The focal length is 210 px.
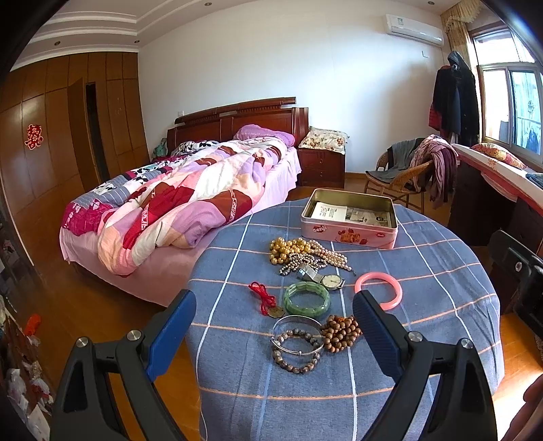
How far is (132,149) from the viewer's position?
2.664 m

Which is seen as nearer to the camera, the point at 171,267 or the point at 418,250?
the point at 418,250

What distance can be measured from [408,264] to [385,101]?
254.5 centimetres

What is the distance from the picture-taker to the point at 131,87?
223.2cm

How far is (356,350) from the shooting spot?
0.683 ft

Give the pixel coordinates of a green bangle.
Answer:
(306, 299)

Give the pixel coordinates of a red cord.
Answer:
[263,299]

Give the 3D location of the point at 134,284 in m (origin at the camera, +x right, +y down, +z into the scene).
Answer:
(-0.684, 0.245, 0.838)

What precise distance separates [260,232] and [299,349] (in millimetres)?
275

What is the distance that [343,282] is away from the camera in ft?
0.991

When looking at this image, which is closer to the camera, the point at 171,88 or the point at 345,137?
the point at 345,137

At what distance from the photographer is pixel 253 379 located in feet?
0.612

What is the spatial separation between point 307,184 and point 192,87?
2210 millimetres

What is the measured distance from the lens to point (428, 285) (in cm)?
27.2

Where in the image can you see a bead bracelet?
(297,369)

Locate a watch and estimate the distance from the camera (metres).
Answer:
(331,281), 0.309 metres

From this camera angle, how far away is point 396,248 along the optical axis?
0.369 meters

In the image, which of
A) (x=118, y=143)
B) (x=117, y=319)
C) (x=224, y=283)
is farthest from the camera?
(x=118, y=143)

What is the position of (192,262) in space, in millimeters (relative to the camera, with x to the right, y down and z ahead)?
(-281, 100, 685)

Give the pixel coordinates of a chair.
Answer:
(397, 180)

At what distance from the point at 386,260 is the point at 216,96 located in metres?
2.958

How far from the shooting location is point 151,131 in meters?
2.813

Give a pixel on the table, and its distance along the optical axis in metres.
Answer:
(441, 271), 0.288 metres
